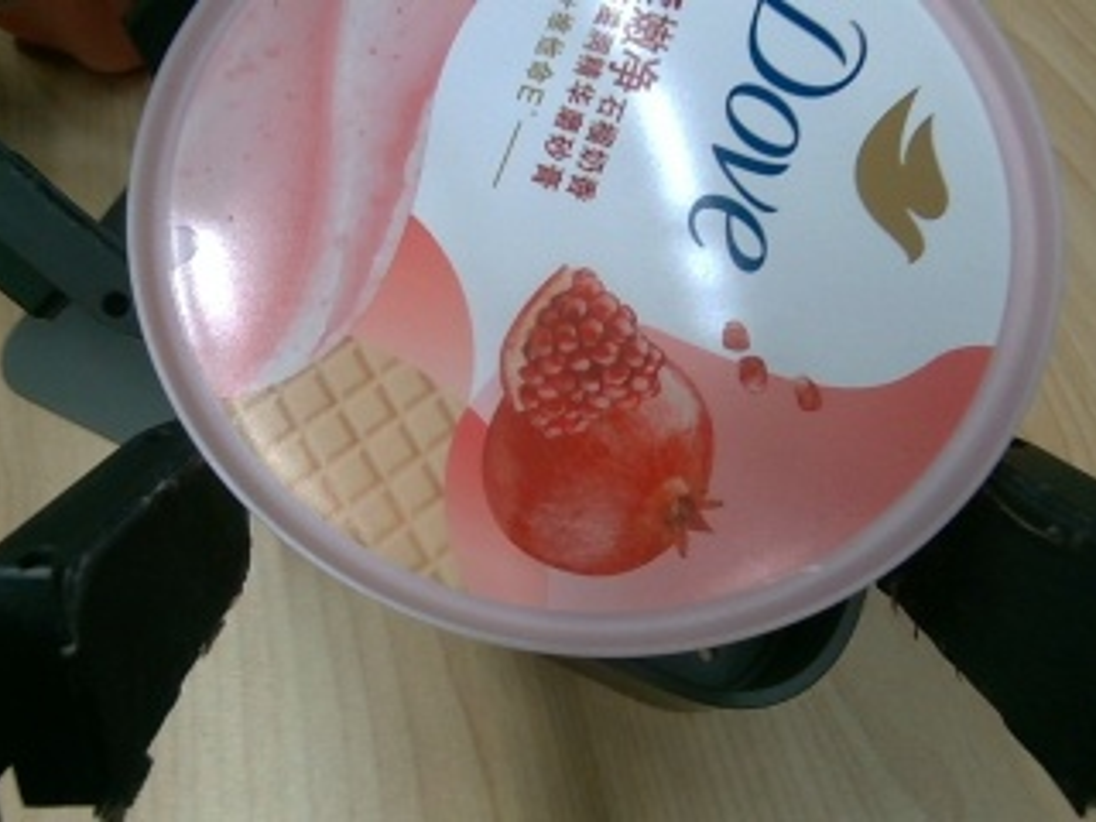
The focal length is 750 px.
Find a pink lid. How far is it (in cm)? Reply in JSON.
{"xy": [597, 265], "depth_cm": 6.8}
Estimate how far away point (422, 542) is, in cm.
6.3
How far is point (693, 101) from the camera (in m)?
0.071
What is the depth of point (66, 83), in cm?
24.8
